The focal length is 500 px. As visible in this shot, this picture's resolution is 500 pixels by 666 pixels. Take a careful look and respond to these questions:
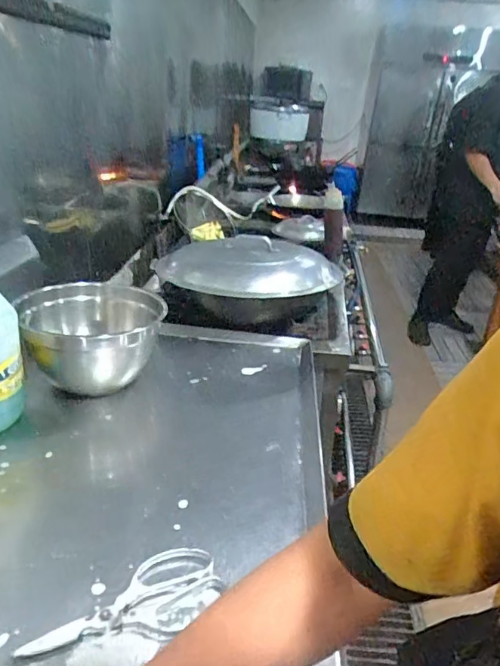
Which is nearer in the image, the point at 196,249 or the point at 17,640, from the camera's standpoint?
the point at 17,640

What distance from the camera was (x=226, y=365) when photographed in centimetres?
98.3

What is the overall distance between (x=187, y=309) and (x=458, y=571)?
877 mm

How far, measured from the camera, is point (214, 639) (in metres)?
0.364

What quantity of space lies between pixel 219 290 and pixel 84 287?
279 millimetres

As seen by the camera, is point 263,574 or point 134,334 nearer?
point 263,574

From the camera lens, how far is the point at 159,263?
123.0 cm

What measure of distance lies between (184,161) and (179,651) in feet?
8.658

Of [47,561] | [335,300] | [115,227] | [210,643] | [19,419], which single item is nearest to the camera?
[210,643]

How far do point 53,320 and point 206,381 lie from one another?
30.5cm

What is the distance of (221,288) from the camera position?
1061 millimetres

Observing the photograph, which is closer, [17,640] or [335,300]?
[17,640]

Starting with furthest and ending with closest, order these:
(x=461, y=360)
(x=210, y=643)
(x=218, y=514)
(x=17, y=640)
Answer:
(x=461, y=360) > (x=218, y=514) > (x=17, y=640) > (x=210, y=643)

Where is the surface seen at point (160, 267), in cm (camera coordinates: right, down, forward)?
(-22.0, -16.1, 122.9)

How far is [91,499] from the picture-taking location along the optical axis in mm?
636

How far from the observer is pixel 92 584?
52.8 cm

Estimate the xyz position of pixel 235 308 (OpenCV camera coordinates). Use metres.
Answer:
(-0.033, -0.055, 1.120)

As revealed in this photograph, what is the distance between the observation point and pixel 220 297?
1.095 m

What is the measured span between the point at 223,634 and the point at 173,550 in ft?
0.687

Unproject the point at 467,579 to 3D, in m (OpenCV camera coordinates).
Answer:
(0.122, 0.138, 0.280)

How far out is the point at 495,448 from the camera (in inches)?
9.32

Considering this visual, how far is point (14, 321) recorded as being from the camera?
719mm

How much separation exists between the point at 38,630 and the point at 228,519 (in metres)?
0.236
